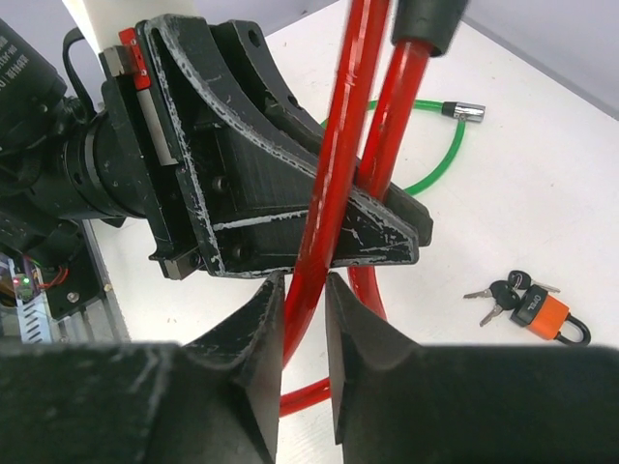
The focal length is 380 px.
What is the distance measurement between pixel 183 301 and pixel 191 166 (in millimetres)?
367

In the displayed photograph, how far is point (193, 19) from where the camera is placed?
0.13 m

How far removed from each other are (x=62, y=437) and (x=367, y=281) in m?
0.13

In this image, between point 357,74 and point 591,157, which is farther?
point 591,157

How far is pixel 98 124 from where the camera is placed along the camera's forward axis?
0.17 m

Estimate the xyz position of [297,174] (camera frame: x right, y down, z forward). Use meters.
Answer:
(-0.005, -0.022, 0.141)

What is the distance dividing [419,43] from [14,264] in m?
0.63

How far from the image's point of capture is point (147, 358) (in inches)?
1.34

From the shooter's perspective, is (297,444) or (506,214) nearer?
(297,444)

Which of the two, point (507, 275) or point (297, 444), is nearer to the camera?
point (297, 444)

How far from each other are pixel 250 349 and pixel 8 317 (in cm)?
59.2

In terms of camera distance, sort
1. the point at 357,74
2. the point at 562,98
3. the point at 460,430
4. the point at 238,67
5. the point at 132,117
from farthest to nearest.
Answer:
the point at 562,98
the point at 238,67
the point at 132,117
the point at 357,74
the point at 460,430

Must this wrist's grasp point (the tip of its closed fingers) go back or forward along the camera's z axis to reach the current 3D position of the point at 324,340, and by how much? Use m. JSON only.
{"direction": "forward", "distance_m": 0.277}

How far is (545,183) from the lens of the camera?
0.48m

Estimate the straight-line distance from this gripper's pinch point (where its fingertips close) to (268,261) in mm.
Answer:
20

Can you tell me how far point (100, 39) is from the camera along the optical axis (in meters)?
0.13

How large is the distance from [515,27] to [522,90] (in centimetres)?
12.7

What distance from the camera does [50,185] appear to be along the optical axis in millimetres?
192

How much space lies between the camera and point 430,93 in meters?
0.58

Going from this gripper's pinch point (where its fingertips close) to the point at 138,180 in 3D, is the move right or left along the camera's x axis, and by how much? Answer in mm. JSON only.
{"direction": "left", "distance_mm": 66}

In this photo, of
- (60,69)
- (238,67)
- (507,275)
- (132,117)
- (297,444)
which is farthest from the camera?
(60,69)

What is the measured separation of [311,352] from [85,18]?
0.37 meters

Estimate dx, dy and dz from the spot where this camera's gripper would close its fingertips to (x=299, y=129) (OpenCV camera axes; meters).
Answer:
(-0.003, -0.062, 0.009)

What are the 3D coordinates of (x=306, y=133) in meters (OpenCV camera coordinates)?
(-0.002, -0.042, 0.158)

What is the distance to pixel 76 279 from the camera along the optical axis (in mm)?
501

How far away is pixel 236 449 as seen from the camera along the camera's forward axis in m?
0.07

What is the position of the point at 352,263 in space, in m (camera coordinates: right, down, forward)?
(0.016, 0.011, 0.146)
